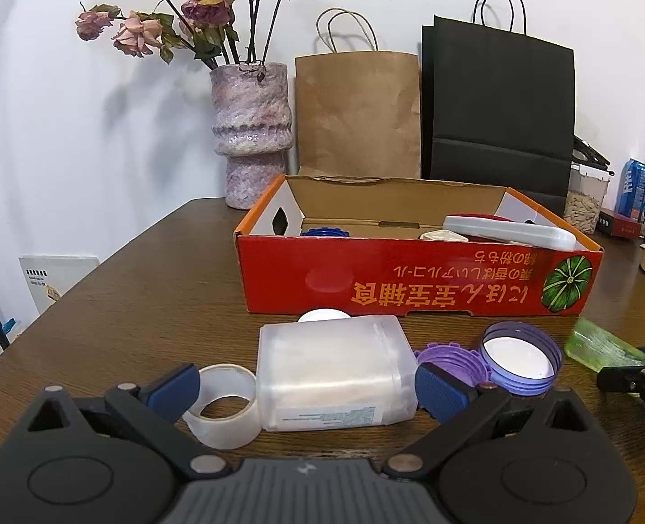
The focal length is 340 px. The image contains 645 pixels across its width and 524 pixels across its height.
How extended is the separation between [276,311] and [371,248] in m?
0.093

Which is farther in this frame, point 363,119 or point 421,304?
point 363,119

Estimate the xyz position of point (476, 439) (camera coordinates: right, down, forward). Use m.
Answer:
(0.039, 0.043, 0.069)

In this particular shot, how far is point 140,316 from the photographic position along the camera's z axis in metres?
0.269

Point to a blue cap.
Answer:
(324, 233)

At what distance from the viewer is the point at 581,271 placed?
0.779ft

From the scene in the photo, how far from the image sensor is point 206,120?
58.8cm

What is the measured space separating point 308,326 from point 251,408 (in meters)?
0.058

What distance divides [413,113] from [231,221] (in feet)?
1.084

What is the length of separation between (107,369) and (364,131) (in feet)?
1.539

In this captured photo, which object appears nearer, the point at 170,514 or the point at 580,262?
the point at 170,514

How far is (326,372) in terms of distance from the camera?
162 millimetres

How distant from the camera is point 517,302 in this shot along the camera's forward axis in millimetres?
255

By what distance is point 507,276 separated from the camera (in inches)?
9.61

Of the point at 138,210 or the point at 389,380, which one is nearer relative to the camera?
the point at 389,380

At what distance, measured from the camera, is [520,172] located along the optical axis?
45.4 cm

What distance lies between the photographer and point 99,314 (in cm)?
26.7

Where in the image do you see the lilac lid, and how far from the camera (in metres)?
(521,359), 0.208 metres

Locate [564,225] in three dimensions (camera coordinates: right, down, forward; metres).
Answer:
(0.260, -0.043, 0.294)
